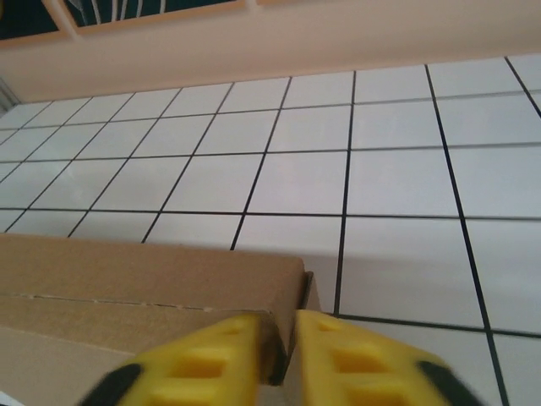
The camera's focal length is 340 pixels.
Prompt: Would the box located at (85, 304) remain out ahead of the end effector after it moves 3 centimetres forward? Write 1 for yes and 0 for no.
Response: 0

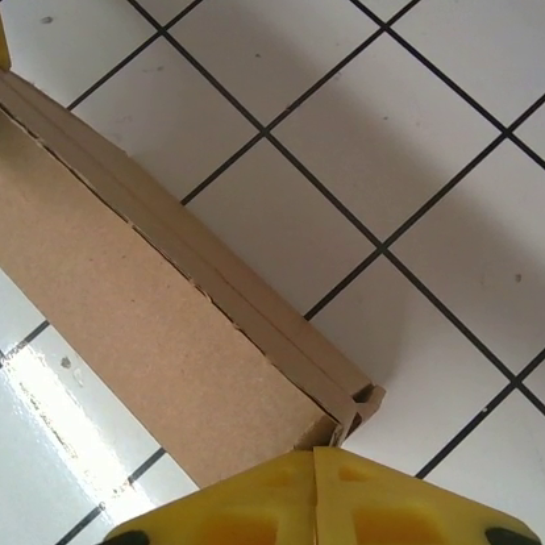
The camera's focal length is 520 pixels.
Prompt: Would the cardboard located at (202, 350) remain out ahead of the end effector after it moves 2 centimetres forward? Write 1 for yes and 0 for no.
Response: 1

